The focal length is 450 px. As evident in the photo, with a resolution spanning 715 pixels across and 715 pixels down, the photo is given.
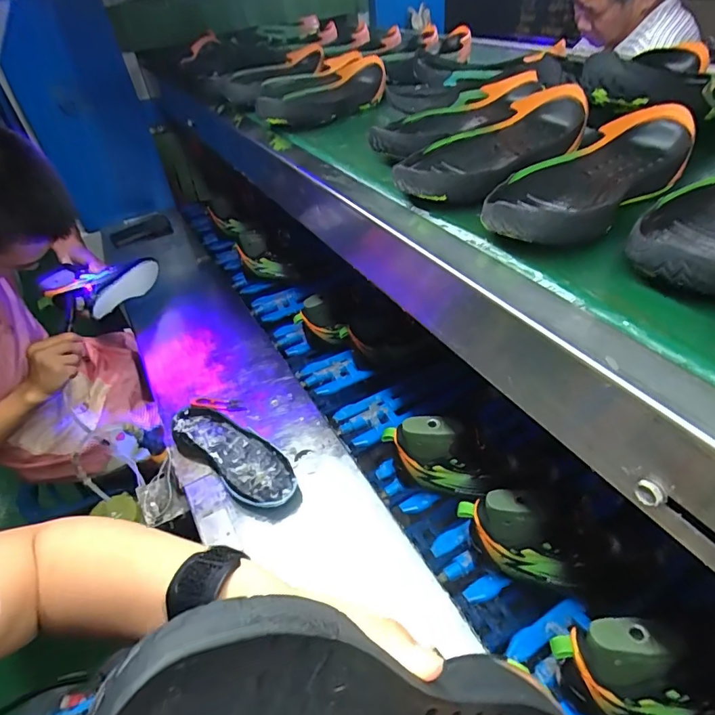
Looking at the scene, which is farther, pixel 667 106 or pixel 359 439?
pixel 359 439

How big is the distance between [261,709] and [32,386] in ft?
2.64

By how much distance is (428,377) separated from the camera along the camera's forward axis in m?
0.81

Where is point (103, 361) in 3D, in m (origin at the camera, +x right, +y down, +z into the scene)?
(-0.612, 0.011, 1.094)

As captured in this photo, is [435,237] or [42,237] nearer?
[435,237]

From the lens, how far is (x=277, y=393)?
821mm

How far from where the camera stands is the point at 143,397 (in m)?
1.03

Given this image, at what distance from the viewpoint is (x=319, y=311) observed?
2.948 ft

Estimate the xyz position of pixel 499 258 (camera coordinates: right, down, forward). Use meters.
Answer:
(0.117, -0.082, 0.373)

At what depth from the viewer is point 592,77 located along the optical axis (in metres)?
0.45

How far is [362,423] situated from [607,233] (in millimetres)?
518

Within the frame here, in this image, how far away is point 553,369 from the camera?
12.34 inches

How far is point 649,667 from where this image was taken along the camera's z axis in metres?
0.41

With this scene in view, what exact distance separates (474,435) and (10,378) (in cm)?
83.9

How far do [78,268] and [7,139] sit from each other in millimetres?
349

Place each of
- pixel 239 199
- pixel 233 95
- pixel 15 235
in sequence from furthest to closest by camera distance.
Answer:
pixel 239 199 > pixel 233 95 > pixel 15 235

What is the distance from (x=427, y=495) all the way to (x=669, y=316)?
0.46 m

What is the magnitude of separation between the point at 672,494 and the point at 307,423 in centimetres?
57.2

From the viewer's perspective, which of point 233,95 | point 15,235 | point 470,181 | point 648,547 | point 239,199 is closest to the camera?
point 470,181

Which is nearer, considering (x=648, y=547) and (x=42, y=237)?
(x=648, y=547)

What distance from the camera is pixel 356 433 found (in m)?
0.79

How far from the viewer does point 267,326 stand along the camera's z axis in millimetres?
1076

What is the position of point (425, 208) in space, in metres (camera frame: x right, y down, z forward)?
(0.066, -0.144, 0.440)
